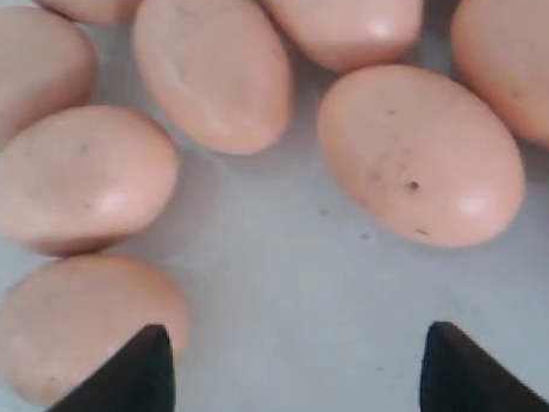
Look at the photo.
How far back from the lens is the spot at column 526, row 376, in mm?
171
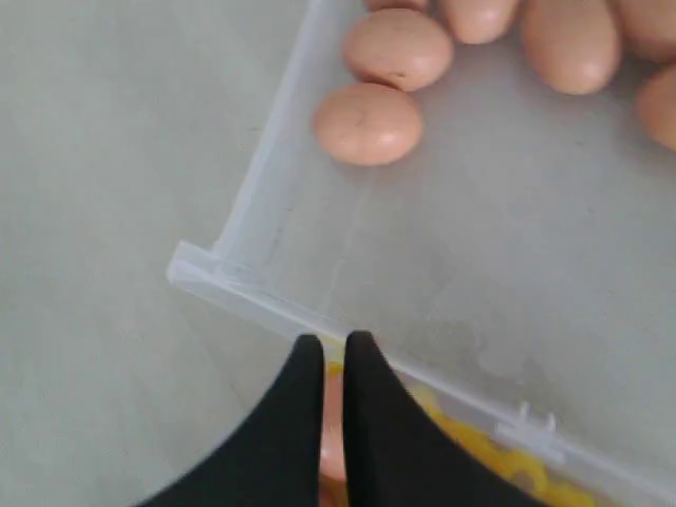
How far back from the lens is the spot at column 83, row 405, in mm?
322
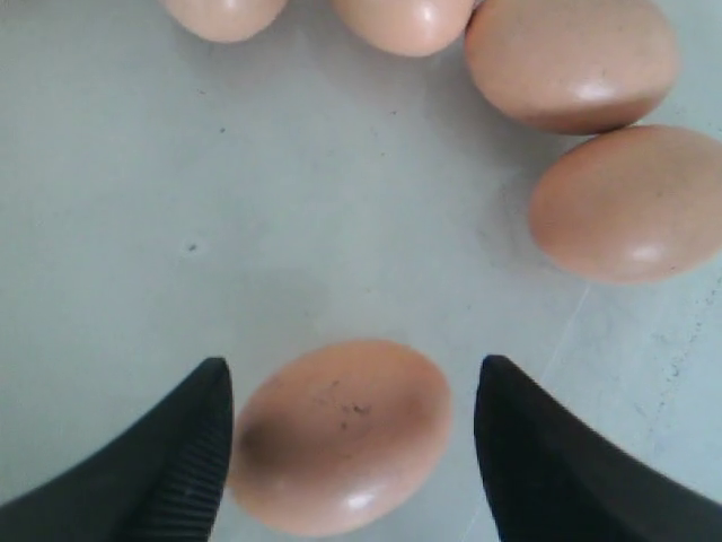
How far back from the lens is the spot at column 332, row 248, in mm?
173
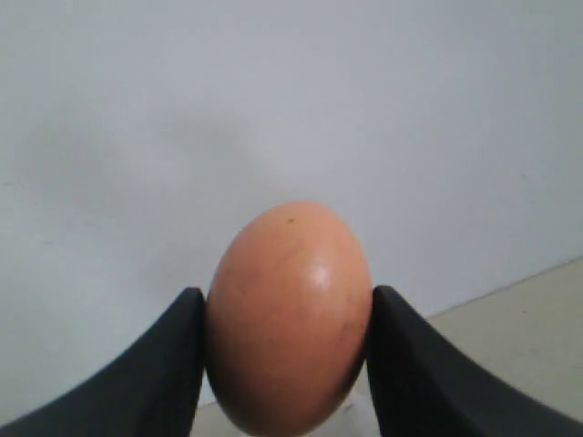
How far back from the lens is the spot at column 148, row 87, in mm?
345
